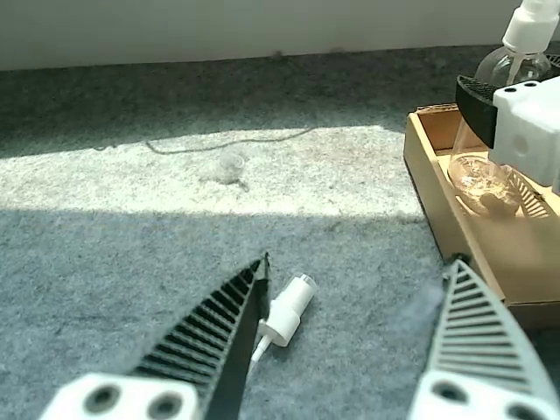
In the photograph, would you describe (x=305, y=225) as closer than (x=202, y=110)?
Yes

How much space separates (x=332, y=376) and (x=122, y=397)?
0.167 metres

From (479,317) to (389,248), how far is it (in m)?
0.173

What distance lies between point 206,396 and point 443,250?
20.9 cm

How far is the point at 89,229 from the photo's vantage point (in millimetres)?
297

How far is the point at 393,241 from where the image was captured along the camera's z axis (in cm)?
26.9

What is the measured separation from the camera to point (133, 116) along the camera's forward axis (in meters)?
0.376

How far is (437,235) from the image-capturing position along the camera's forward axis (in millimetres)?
260

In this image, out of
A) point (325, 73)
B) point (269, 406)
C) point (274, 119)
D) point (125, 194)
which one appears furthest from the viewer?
point (325, 73)

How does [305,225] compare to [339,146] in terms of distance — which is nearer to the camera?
[305,225]

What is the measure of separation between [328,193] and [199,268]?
4.32 inches

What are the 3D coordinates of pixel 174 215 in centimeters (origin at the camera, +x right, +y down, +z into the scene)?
(-8.0, 0.5, 29.9)

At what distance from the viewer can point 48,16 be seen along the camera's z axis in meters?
0.396

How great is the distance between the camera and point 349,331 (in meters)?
0.234

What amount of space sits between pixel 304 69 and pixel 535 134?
26.0 centimetres

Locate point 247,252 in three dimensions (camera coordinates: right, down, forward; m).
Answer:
(-0.023, 0.030, 0.273)

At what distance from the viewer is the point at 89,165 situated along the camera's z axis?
0.340 meters

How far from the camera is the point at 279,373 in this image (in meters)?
0.223

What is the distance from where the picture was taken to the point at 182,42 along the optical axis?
41.4 centimetres

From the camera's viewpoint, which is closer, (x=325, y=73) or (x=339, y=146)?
(x=339, y=146)

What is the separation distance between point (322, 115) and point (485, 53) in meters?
0.183

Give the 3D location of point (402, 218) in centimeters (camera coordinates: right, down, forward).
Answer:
(8.7, 0.6, 28.0)

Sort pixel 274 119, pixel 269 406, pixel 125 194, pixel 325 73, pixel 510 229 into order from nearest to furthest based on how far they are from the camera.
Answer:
pixel 269 406, pixel 510 229, pixel 125 194, pixel 274 119, pixel 325 73
